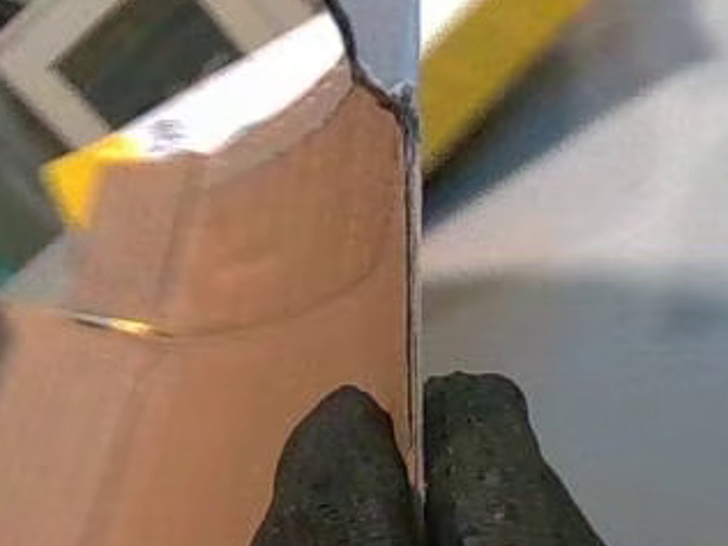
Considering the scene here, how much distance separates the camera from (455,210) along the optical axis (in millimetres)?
259

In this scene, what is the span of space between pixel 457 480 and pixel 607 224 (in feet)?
0.47

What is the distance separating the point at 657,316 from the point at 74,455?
136mm

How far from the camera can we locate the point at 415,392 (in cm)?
9.0

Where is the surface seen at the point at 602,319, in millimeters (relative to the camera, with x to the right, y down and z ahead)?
(46, 9, 182)

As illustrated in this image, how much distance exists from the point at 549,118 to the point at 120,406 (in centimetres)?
13.6

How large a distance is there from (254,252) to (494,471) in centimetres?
15.0

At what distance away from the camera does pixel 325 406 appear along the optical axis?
0.09 meters

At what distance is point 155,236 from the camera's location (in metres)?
0.24

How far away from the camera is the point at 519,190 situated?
242 millimetres

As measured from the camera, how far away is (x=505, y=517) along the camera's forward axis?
69 millimetres

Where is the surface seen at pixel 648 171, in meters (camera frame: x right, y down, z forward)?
(0.062, -0.022, 0.210)

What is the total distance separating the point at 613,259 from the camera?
0.638 ft

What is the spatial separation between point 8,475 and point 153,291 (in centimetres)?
5.7

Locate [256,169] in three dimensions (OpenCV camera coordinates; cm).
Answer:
(-2.6, -2.5, 22.8)

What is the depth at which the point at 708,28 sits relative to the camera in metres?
0.24

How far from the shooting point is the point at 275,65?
31.2 cm
